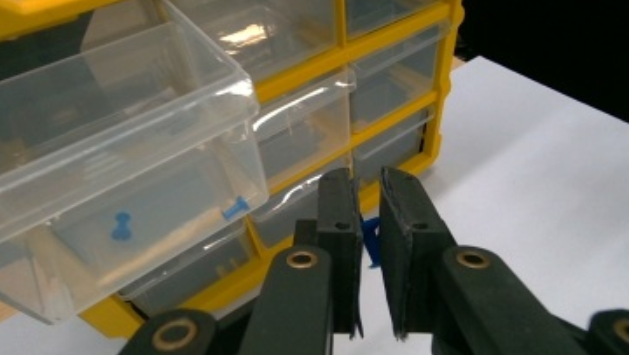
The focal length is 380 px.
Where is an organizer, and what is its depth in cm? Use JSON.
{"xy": [109, 167], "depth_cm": 13.1}
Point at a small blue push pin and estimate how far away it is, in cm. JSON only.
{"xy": [240, 207], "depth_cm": 19.3}
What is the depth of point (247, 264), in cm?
38.8
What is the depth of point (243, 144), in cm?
16.7
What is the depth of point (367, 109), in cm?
36.1
